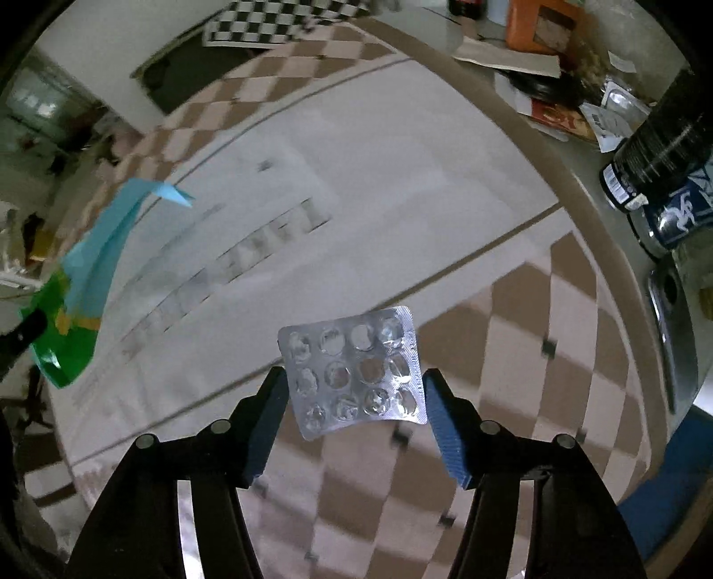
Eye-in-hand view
Q: distance between the cloth @ 513,357 and the point at 268,360? -> roughly 6.7 inches
